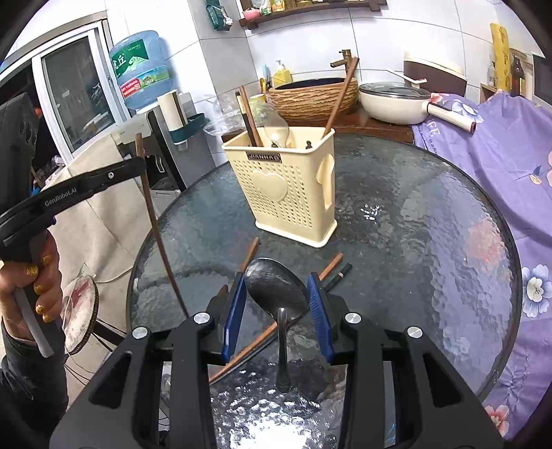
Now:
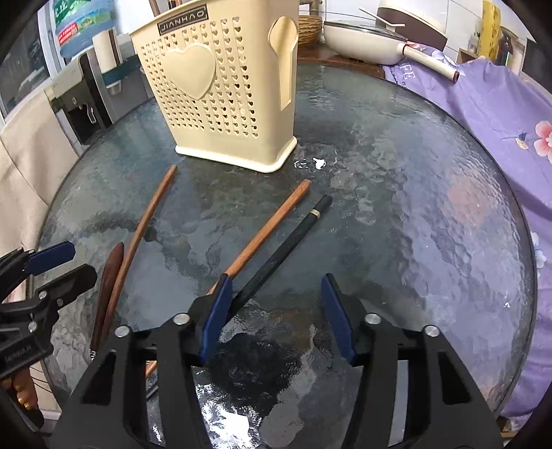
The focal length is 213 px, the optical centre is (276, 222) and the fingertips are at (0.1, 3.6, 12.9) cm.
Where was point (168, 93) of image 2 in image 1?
[254, 192]
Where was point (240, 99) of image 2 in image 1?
[302, 208]
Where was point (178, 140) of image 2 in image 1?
[258, 219]
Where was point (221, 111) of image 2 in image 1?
[290, 211]
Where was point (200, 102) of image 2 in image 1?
[277, 203]
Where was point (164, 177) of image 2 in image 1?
[252, 245]
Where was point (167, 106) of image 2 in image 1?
[252, 199]
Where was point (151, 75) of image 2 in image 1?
[242, 179]
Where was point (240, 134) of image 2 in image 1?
[301, 224]
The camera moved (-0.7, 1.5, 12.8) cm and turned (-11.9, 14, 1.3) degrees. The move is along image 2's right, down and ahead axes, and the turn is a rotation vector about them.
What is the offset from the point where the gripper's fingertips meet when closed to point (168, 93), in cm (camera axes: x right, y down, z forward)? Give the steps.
Match in image 1: (254, 192)
Lens distortion: too large to triangulate
Estimated depth ~ 15.0 cm
Right of the camera ~ -9.9 cm
Down from the camera ~ -11.9 cm
Offset = (right, down, depth) - fingertips = (-9.9, -11.9, 15.0) - (0.1, 3.6, 12.9) = (-10.0, -15.5, 2.1) cm
Would the fingertips close on that exact spot? no
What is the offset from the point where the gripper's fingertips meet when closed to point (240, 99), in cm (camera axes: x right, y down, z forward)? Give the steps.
Match in image 1: (302, 208)
Lens distortion: too large to triangulate
Estimated depth ~ 13.8 cm
Right of the camera ~ -2.6 cm
Down from the camera ~ -9.1 cm
Offset = (right, down, depth) - fingertips = (-2.6, -9.1, 13.8) - (0.1, 3.6, 12.9) = (-2.7, -12.7, 0.9) cm
Would the fingertips close on that exact spot? no
